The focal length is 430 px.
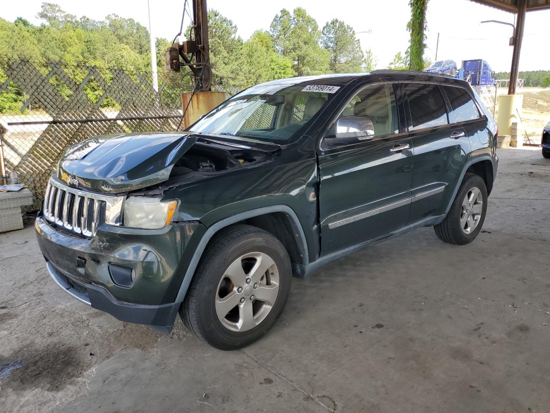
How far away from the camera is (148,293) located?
2439 mm

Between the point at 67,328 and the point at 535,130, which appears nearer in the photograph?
the point at 67,328

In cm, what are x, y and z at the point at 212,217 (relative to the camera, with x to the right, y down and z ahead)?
(-37, 7, 254)

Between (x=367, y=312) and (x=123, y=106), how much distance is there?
242 inches

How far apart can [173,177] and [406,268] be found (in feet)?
8.45

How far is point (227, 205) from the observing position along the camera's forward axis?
259cm

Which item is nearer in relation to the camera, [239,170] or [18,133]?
[239,170]

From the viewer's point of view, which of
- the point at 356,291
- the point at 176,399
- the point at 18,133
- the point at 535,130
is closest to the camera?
the point at 176,399

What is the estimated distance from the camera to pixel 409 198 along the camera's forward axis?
3773 millimetres

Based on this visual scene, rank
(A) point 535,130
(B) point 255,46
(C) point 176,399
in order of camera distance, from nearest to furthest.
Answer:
1. (C) point 176,399
2. (A) point 535,130
3. (B) point 255,46

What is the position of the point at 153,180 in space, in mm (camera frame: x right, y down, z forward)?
(-706, -149, 2486)

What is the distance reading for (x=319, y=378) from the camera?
8.42 ft

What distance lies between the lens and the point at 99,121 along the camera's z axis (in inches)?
286

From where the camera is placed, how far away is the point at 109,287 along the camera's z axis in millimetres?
2492

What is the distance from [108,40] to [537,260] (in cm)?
7913

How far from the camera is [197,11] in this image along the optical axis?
24.1 feet

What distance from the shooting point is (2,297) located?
3754mm

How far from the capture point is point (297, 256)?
3102 mm

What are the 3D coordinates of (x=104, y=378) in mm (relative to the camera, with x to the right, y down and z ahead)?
(-1050, 1056, 2629)

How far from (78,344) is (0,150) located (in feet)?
14.0

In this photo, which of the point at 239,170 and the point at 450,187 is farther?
the point at 450,187

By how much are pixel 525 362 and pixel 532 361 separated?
44mm

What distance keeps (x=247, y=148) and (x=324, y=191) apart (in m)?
0.63
